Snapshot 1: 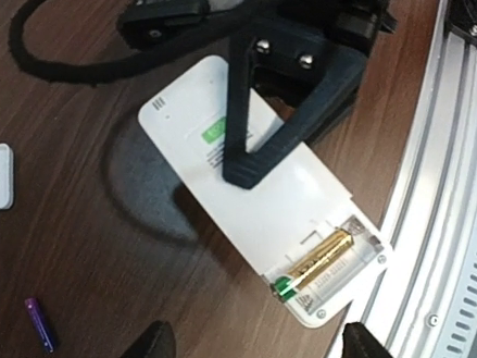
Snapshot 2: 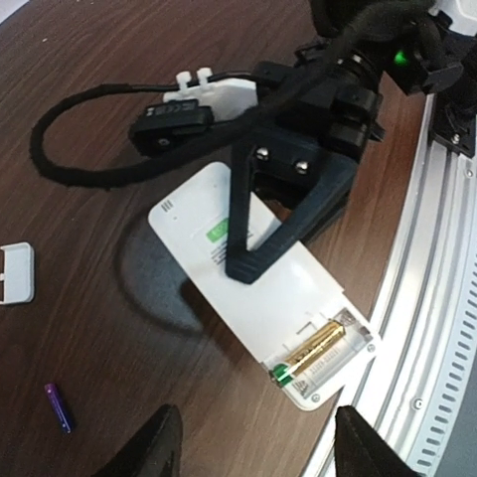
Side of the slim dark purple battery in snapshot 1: left.
